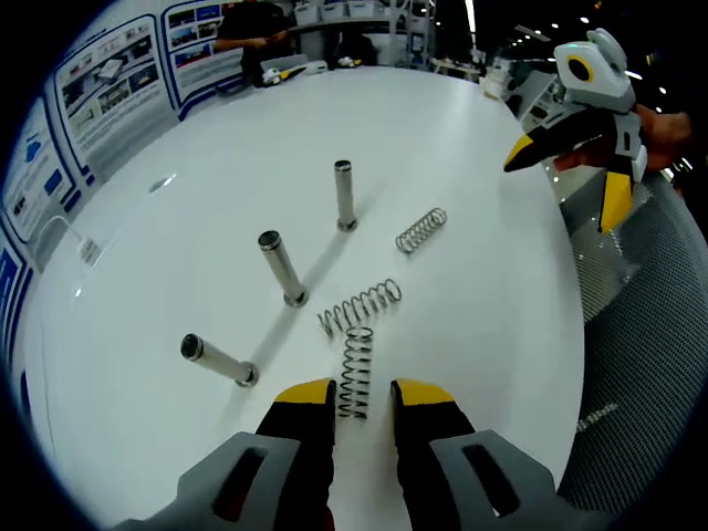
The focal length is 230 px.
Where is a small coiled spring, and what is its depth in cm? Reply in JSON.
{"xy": [352, 404], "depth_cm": 11.3}
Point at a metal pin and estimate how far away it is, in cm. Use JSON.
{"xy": [295, 295], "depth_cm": 14.4}
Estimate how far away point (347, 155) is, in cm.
26.5
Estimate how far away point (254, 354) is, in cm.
12.9
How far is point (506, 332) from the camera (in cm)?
13.3
